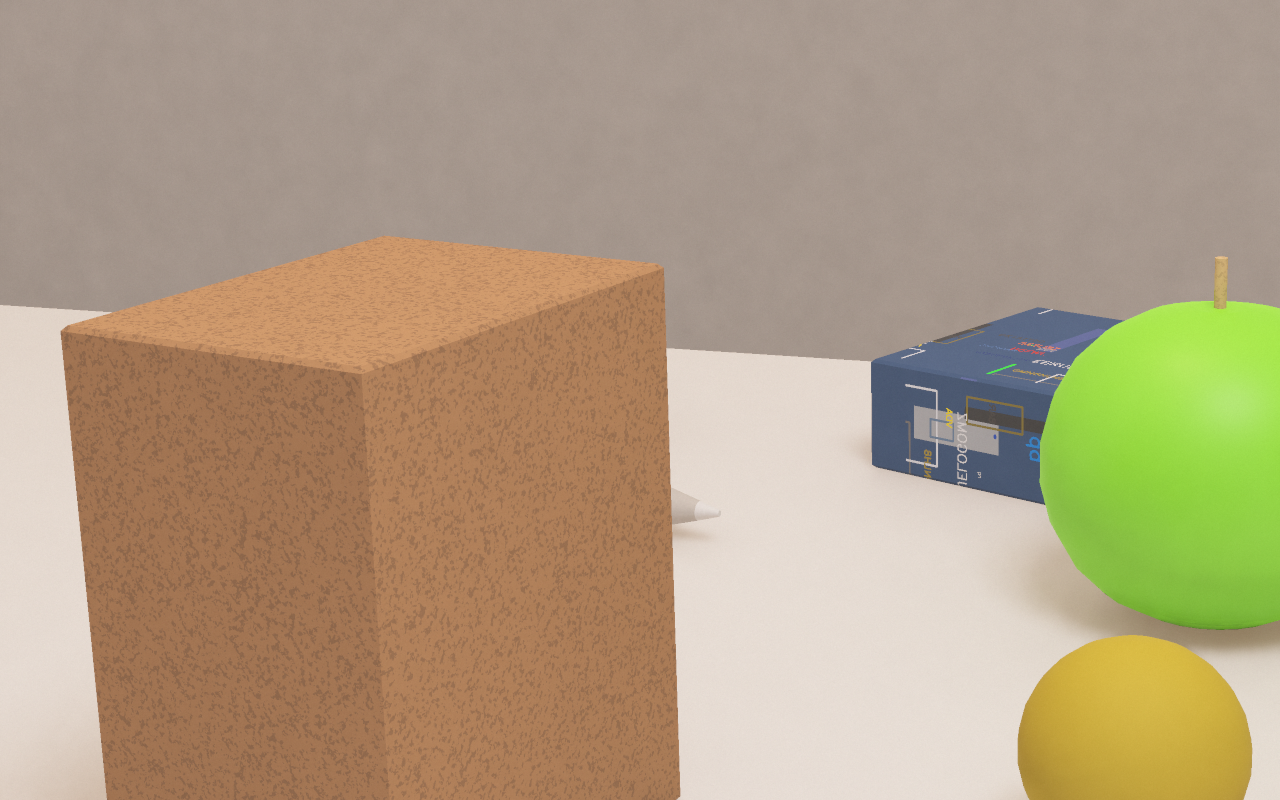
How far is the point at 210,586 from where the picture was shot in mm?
355

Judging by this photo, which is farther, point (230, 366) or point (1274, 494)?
point (1274, 494)

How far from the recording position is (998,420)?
0.57m

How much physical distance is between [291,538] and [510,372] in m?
0.04

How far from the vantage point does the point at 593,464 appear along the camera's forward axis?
1.245 feet

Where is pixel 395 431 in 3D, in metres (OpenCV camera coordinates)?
(-0.034, 0.004, 0.336)

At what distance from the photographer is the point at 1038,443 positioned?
1.854 ft

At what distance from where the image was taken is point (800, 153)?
3.69 metres

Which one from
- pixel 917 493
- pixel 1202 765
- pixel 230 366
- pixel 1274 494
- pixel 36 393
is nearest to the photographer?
pixel 230 366

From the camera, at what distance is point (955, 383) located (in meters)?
0.58

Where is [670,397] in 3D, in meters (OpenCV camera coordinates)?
(0.009, -0.001, 0.676)

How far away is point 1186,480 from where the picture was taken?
453 millimetres

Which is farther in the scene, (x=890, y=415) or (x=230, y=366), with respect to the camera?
(x=890, y=415)

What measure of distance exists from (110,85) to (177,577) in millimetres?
3986

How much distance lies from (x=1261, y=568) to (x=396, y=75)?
3587 mm

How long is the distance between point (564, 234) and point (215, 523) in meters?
3.56

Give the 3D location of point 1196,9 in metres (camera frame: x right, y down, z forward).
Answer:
(0.791, -0.555, 3.388)

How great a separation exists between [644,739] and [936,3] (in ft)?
10.62

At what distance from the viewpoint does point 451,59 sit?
12.823 feet

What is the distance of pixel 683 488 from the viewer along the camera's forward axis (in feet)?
1.94

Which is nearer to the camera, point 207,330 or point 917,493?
point 207,330

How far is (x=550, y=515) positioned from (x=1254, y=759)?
0.14m

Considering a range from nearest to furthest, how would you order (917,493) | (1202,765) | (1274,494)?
(1202,765)
(1274,494)
(917,493)
